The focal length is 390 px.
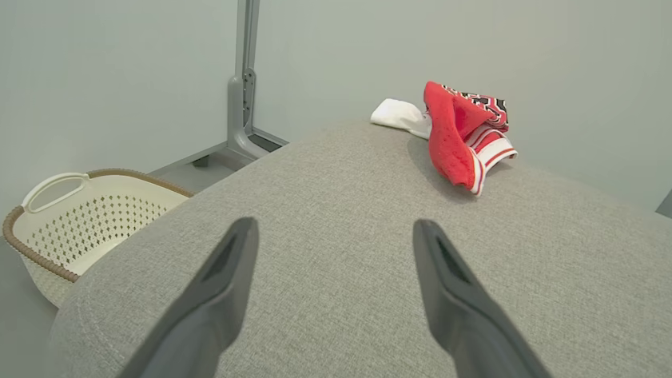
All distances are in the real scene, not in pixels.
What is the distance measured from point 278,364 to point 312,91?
2.725ft

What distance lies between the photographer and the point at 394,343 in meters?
0.240

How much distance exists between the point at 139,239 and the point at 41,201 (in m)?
0.424

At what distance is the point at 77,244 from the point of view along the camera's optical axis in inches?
25.82

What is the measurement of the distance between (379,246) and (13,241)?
19.56 inches

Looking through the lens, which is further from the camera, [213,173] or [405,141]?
[213,173]

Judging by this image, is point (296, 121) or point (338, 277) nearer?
point (338, 277)

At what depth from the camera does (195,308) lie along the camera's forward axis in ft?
0.248

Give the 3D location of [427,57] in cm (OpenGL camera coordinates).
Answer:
(18.7, 27.2, -82.5)

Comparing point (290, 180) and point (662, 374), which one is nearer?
point (662, 374)

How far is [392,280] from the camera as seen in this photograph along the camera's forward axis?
0.281 metres

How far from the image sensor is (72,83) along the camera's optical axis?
58.9cm

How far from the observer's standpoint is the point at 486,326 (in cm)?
7.0

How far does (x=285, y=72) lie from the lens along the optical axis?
998 millimetres

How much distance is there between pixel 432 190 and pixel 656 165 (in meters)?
0.572

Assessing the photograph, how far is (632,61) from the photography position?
26.37 inches

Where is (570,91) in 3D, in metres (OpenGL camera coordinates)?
(0.427, 0.177, -0.727)
